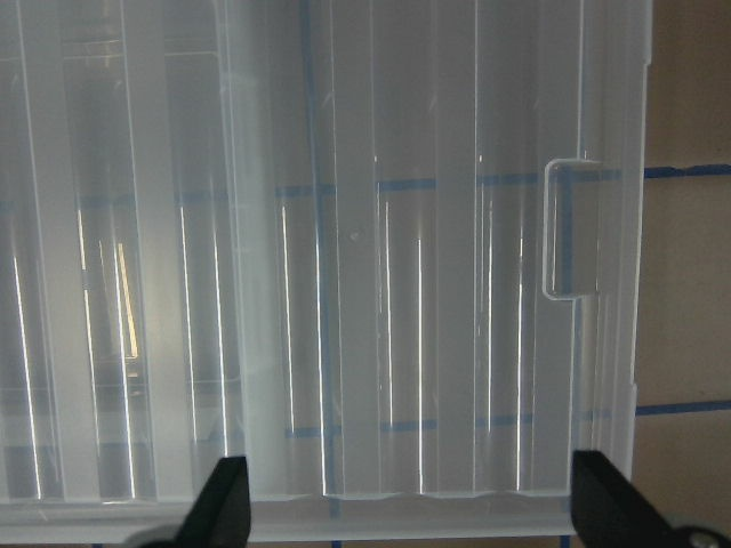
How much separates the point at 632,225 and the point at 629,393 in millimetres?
106

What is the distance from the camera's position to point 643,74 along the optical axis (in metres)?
0.313

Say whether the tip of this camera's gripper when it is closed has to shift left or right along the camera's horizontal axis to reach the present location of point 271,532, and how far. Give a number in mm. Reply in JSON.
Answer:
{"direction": "left", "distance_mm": 78}

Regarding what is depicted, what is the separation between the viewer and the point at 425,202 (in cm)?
51.0

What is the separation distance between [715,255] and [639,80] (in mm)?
292

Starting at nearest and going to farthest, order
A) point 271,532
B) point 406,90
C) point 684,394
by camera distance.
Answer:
point 271,532
point 406,90
point 684,394

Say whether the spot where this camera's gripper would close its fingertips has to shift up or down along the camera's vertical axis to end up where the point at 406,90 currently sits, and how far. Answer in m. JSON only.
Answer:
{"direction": "up", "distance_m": 0.229}

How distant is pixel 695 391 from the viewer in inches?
21.34

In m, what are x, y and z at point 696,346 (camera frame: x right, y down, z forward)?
(0.332, 0.073, 0.536)

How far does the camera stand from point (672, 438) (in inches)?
21.60

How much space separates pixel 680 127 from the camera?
0.506 meters

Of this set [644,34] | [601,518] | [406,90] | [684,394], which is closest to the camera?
[601,518]

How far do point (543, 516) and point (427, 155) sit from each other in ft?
1.046

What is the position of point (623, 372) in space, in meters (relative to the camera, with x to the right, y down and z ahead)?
(0.162, 0.063, 0.337)

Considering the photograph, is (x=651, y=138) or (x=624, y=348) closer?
(x=624, y=348)

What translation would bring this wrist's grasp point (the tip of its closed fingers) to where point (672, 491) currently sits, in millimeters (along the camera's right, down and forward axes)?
(309, 172, 396)

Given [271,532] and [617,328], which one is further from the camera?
[271,532]

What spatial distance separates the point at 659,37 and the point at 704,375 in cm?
33.6

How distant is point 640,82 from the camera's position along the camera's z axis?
12.41 inches

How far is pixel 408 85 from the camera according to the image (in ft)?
1.624

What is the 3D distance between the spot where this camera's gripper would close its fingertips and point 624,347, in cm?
23.0

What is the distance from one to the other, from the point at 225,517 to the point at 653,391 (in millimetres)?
534

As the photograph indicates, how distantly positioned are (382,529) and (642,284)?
35.0cm

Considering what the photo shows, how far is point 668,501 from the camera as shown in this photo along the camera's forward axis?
21.95 inches

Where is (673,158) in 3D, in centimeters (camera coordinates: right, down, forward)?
(29.4, -11.2, 51.0)

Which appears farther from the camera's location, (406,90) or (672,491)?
(672,491)

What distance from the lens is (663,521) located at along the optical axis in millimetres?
109
